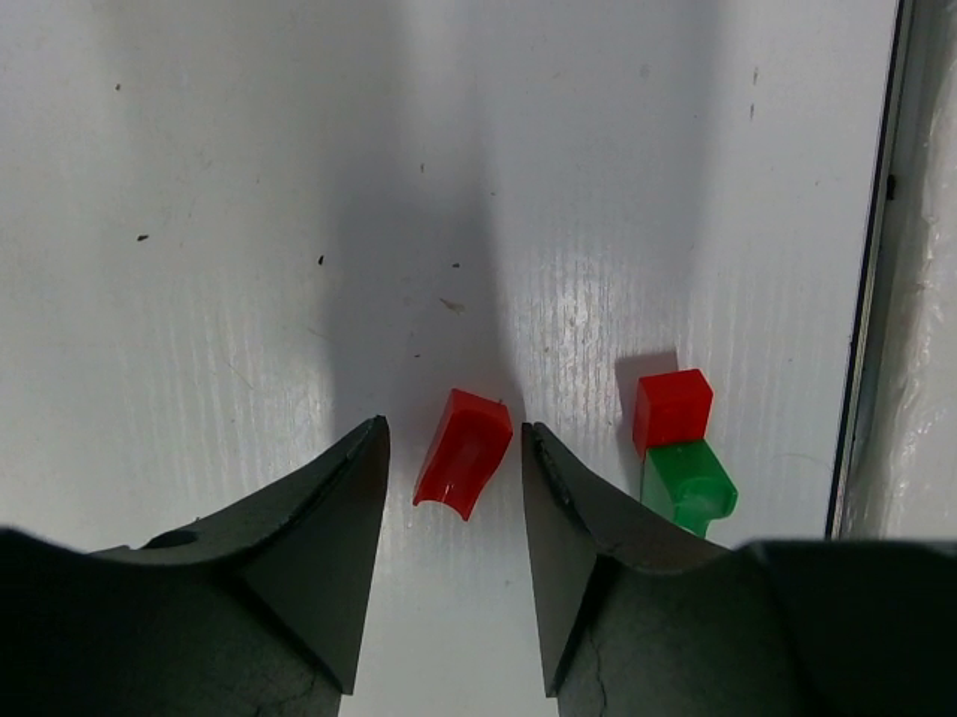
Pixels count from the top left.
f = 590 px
The sideways direction that takes the gripper toward the red-on-green lego near (685, 484) is right.
From the red-on-green lego near (685, 484), the spot where the small red lego near (473, 436) is lies, in the camera's frame, 5.2 centimetres left, 1.1 centimetres up and 0.5 centimetres forward.
